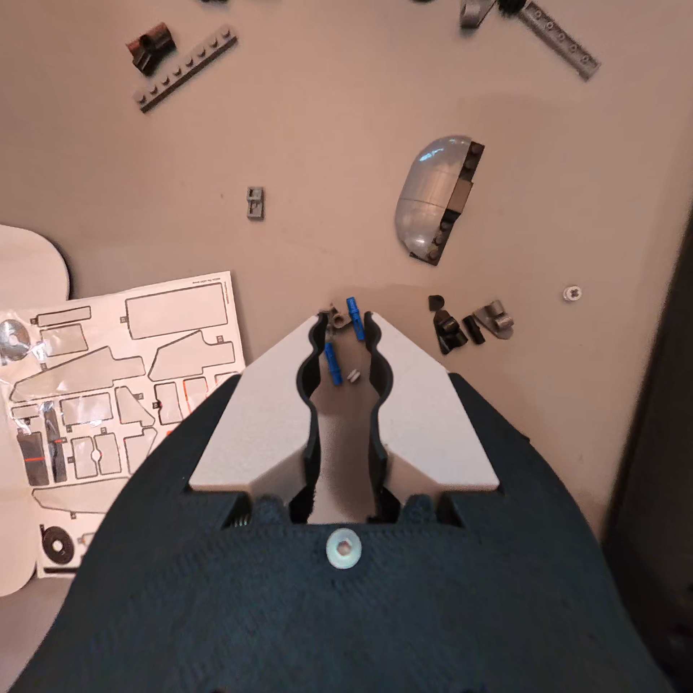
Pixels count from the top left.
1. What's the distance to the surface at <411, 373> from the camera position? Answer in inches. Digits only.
3.7
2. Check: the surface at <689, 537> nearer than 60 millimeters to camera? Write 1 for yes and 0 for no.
0
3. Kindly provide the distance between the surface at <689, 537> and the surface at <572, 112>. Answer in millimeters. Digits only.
220
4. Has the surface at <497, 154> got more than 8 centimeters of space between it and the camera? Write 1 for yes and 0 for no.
1
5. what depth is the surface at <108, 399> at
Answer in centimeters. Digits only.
16.9
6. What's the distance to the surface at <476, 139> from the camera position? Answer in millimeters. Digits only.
153
